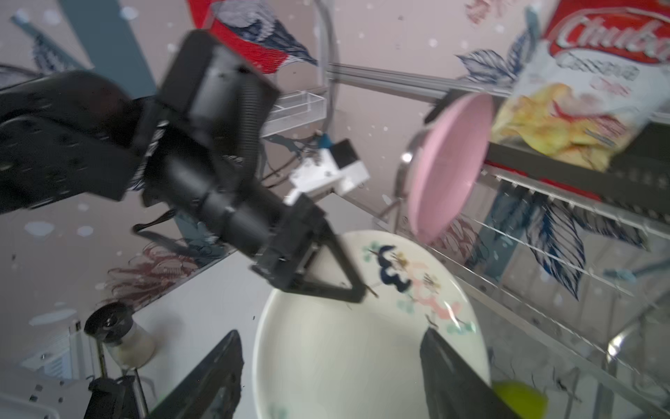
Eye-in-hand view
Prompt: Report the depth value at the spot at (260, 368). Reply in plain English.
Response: Close to 18.1 centimeters.

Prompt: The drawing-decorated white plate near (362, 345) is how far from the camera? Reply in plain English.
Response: That's 21.4 centimeters.

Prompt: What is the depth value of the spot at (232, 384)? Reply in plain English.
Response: I'd estimate 8.4 centimeters.

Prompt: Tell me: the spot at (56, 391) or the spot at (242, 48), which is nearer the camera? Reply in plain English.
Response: The spot at (56, 391), by the look of it.

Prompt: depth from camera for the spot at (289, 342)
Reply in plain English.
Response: Close to 19.7 centimeters.

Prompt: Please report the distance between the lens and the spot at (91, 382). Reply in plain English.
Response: Close to 32.2 centimeters.

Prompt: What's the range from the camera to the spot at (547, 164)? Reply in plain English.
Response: Somewhere near 34.6 centimeters.

